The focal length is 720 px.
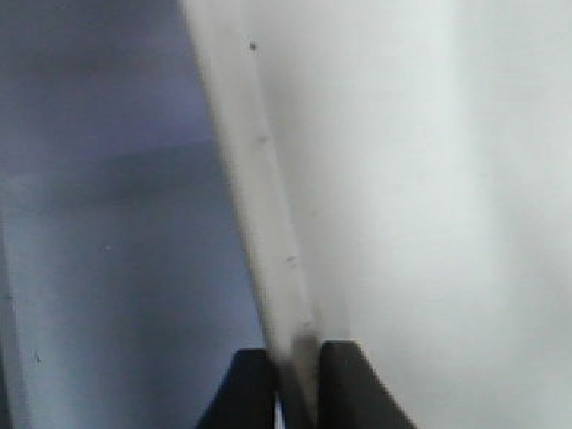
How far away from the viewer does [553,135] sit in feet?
0.473

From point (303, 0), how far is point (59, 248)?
1026 millimetres

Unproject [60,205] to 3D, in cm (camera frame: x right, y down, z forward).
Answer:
(-34.2, -1.3, 110.4)

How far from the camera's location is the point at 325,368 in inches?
4.17

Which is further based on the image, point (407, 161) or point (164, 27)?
point (164, 27)

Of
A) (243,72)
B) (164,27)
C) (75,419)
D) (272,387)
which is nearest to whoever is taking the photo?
(272,387)

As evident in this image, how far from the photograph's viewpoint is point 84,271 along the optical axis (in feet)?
3.575

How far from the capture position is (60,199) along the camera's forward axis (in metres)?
1.105

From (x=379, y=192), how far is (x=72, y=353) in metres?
1.008

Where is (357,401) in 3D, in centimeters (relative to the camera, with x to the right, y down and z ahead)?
(0.9, 2.5, 9.5)

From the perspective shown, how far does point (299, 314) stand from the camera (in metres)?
0.128

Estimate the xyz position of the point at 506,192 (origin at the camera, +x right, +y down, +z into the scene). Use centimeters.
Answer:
(4.3, -0.4, 14.2)

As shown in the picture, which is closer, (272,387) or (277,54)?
(272,387)

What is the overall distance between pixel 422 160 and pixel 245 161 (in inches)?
1.39

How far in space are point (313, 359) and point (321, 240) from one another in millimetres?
24

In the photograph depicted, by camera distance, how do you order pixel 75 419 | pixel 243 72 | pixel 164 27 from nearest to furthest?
pixel 243 72 → pixel 164 27 → pixel 75 419

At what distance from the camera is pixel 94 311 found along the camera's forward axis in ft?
3.544

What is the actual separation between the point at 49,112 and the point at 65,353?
46.5 centimetres

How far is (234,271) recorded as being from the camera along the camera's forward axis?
3.474 ft

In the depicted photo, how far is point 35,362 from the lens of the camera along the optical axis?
3.485ft

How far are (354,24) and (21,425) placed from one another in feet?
3.436

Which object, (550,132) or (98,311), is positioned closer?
(550,132)

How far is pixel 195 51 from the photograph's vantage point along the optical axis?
12.4cm
